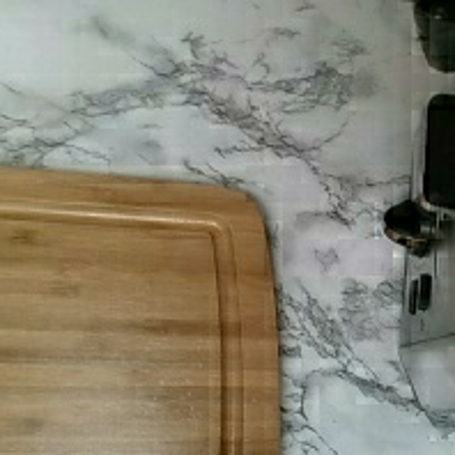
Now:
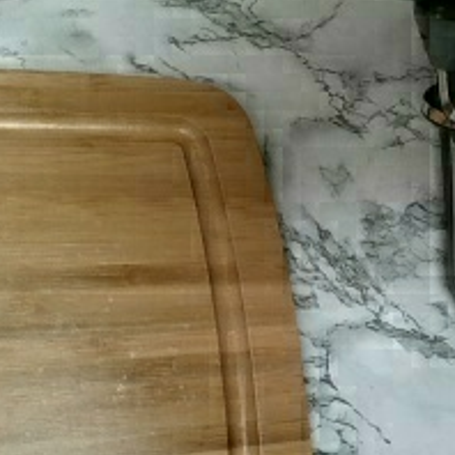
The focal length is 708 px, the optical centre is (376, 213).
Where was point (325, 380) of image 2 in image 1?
[299, 412]
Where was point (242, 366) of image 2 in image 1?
[236, 398]
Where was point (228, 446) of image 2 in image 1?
[220, 454]
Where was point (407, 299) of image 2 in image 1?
[370, 356]
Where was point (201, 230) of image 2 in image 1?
[218, 297]
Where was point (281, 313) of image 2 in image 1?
[268, 362]
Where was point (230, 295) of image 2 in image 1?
[234, 345]
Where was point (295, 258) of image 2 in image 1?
[287, 318]
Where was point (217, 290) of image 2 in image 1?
[224, 341]
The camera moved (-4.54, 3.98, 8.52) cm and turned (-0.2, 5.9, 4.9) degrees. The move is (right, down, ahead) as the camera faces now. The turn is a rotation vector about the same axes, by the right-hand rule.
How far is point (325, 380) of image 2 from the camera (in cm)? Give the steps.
In image 1: (299, 412)
Lens distortion: small
With the camera's turn undone = (299, 412) rotated by (0.2, -5.9, -4.9) degrees = (242, 421)
Shift in x = 242 - 325 = -83 px
Pixels from centre = 242 - 376 = -134 px
Depth = (focal length × move right - pixels from centre × move ahead) / shift = (708 × (-4.54) - (-134) × 8.52) / (-83) = (-3214.32 - (-1141.68)) / (-83) = -2072.64 / (-83) = 25.0 cm
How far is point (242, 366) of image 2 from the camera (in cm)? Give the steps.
In image 1: (236, 398)
Lens distortion: small
With the camera's turn undone = (236, 398) rotated by (0.2, -5.9, -4.9) degrees = (175, 415)
Shift in x = 175 - 242 = -67 px
Pixels from centre = 175 - 376 = -201 px
Depth = (focal length × move right - pixels from centre × move ahead) / shift = (708 × (-4.54) - (-201) × 8.52) / (-67) = (-3214.32 - (-1712.52)) / (-67) = -1501.8 / (-67) = 22.4 cm
